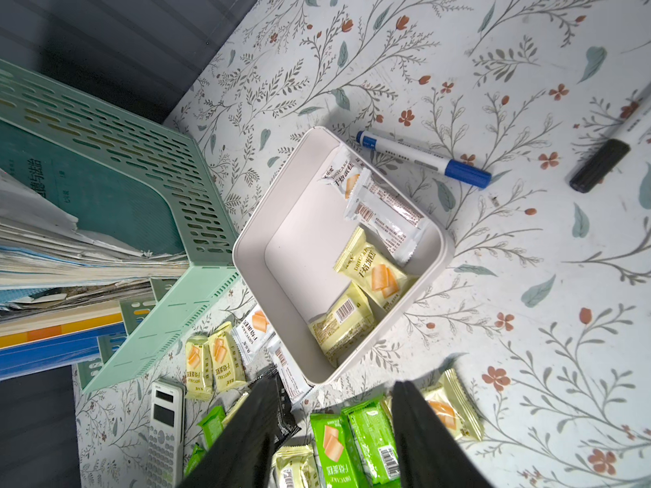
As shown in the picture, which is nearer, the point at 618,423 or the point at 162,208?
the point at 618,423

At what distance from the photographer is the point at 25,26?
40.2 centimetres

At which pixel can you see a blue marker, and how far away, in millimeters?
(419, 158), 266 millimeters

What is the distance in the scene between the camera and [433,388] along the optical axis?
0.246m

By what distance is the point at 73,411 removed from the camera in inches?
27.31

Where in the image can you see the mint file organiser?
(161, 177)

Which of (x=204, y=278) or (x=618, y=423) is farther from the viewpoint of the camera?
(x=204, y=278)

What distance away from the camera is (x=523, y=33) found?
0.779 ft

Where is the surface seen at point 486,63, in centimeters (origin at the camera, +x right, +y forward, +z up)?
(15.4, 25.3, 16.2)

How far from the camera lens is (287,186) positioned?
1.064 ft

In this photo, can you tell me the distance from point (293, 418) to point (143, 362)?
0.997 ft

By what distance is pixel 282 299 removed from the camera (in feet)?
1.136

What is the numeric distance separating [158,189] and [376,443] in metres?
0.376

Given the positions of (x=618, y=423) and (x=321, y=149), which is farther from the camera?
(x=321, y=149)

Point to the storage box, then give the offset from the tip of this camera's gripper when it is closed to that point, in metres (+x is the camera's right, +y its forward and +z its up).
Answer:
(254, 257), offset (-0.098, 0.269, 0.033)

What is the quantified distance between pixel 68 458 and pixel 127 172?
27.72 inches

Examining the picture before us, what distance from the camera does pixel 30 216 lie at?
240 millimetres

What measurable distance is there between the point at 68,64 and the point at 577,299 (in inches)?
28.85

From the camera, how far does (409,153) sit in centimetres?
27.2

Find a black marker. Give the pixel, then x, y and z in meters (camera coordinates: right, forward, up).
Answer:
(596, 164), at (0.205, 0.197, 0.056)

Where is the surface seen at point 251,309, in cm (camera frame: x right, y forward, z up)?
(-10.4, 39.3, -8.6)
